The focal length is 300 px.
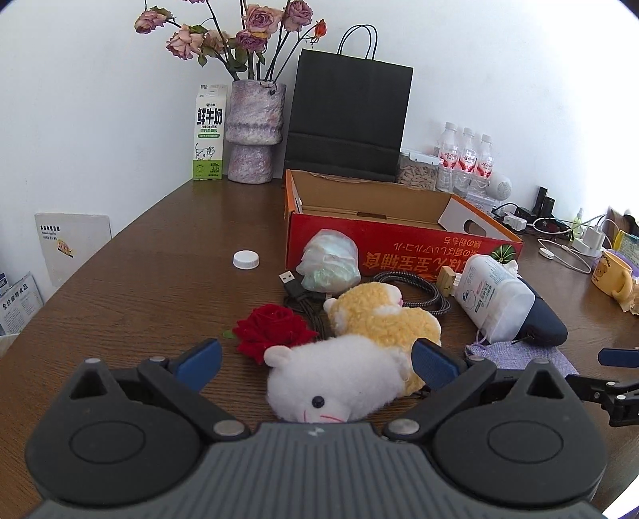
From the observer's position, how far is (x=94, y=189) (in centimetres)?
74.2

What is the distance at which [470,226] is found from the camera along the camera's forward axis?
481 mm

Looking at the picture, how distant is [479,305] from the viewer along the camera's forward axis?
0.275 m

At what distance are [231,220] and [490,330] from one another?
391 millimetres

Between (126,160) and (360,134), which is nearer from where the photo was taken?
(360,134)

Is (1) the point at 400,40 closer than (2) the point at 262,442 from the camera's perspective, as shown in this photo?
No

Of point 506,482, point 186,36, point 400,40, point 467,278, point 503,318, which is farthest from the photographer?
point 400,40

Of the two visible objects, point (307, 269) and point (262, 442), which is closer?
point (262, 442)

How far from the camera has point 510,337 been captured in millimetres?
258

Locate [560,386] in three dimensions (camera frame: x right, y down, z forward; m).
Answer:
(0.074, 0.036, 0.063)

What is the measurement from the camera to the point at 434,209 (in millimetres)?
559

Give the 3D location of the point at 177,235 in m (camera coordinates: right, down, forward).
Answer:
(-0.198, -0.045, 0.387)

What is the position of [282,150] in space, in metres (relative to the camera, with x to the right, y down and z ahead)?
(-0.086, -0.287, 0.689)

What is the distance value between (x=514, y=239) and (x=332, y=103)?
459 mm

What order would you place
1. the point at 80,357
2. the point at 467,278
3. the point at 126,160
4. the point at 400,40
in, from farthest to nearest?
the point at 126,160 > the point at 400,40 > the point at 467,278 > the point at 80,357

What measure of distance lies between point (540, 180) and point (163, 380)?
109.1cm

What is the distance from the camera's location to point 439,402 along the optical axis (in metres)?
0.068

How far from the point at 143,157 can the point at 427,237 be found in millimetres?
788

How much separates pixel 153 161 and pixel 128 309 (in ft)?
2.147

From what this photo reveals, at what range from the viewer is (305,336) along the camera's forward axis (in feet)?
0.697

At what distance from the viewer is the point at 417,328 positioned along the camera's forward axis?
0.179m

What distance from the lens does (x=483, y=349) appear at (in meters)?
0.240

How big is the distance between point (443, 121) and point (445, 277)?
57.8 cm
